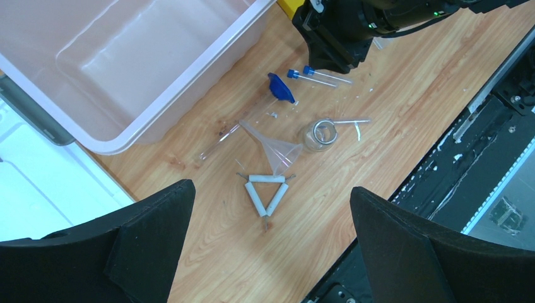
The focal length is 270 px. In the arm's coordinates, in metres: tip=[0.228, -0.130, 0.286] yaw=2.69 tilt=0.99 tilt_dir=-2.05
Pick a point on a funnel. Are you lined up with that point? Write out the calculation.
Funnel: pixel (283, 151)
Spot straight below the gripper: (264, 186)
Gap right in the image ≈ 0.027 m
Gap up in the image ≈ 0.052 m
Image right, in the arm's axes = (cos(yaw), sin(yaw)) = (cos(2.69), sin(2.69)) = (-0.900, 0.436)
Image up, in the arm's axes = (-sin(yaw), cos(yaw)) = (-0.436, -0.900)
Move = gap right · image right + gap up · image up = 0.027 · (-0.900, 0.436) + 0.052 · (-0.436, -0.900) = (-0.047, -0.035) m
Goal = tip + move = (0.228, -0.130) + (-0.047, -0.035) = (0.181, -0.165) m
Length of the move = √((-0.047)² + (-0.035)²) = 0.059 m
Lined up (within 0.02 m)? 0.059 ≥ 0.02, so no
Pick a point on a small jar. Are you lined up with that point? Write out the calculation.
Small jar: pixel (320, 135)
Spot straight below the gripper: (264, 186)
Gap right in the image ≈ 0.074 m
Gap up in the image ≈ 0.072 m
Image right, in the arm's axes = (cos(yaw), sin(yaw)) = (cos(2.69), sin(2.69)) = (-0.900, 0.436)
Image up, in the arm's axes = (-sin(yaw), cos(yaw)) = (-0.436, -0.900)
Move = gap right · image right + gap up · image up = 0.074 · (-0.900, 0.436) + 0.072 · (-0.436, -0.900) = (-0.098, -0.033) m
Goal = tip + move = (0.228, -0.130) + (-0.098, -0.033) = (0.130, -0.163) m
Length of the move = √((-0.098)² + (-0.033)²) = 0.103 m
Lined up (within 0.02 m)? 0.103 ≥ 0.02, so no
